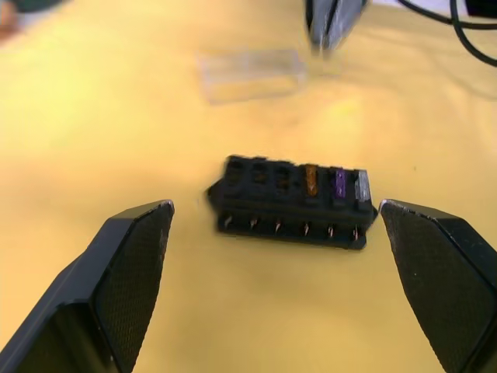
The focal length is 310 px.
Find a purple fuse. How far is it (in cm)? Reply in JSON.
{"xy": [340, 174], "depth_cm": 17.5}
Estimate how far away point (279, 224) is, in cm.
17.4
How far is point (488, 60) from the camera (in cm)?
28.8
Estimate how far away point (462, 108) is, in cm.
25.8
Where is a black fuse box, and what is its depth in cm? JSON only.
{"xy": [311, 203], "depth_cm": 16.4}
